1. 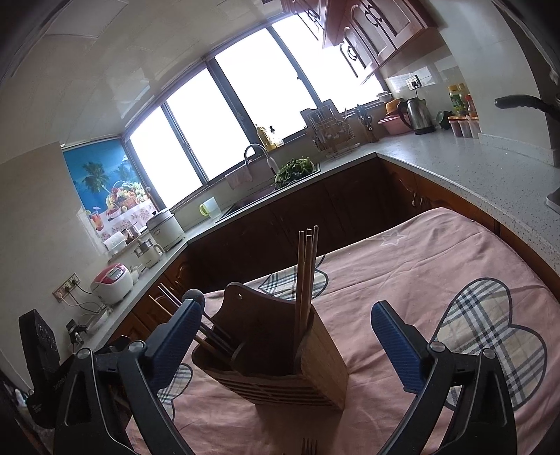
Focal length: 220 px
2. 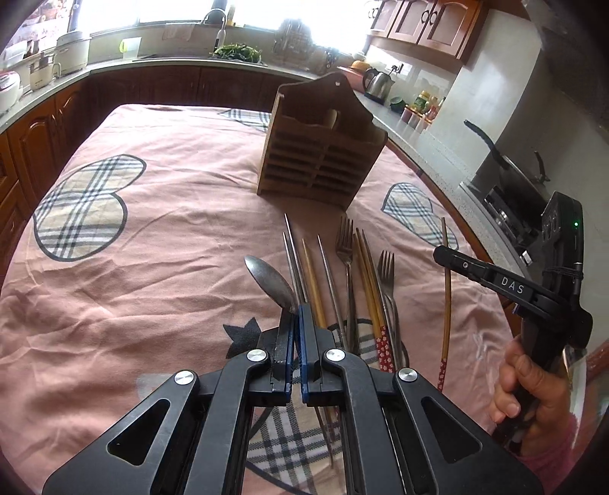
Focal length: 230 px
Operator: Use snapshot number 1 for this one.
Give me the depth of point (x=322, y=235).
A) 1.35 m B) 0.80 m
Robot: A) 1.35 m
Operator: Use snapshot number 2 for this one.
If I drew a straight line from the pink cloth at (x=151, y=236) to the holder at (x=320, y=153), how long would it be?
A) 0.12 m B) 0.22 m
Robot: B) 0.22 m
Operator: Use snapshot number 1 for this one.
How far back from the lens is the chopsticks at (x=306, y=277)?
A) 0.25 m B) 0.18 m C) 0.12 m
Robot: B) 0.18 m
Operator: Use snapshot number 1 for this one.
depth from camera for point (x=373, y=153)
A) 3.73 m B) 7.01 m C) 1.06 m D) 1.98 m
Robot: C) 1.06 m
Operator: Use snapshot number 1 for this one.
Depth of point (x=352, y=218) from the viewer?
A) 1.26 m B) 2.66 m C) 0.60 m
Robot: A) 1.26 m
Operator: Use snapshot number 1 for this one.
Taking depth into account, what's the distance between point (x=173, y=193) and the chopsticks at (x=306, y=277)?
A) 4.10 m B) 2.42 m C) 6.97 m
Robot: B) 2.42 m
